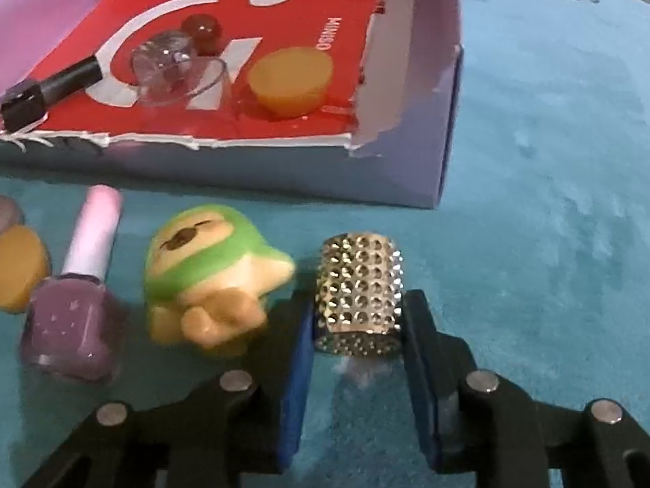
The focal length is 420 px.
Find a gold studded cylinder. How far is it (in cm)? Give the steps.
Position in the image: (360, 273)
Edge pixels: (316, 292), (401, 296)
Size in the image = sqrt((401 - 316)^2 + (296 - 292)^2) = 85 px
True size ≈ 2.4 cm
Depth = focal length * true size / size in the image = 420 * 2.4 / 85 = 11.9 cm
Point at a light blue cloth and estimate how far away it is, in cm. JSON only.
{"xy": [613, 242], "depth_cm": 13.8}
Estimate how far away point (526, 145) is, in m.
0.17
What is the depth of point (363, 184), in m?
0.14
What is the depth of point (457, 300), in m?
0.13
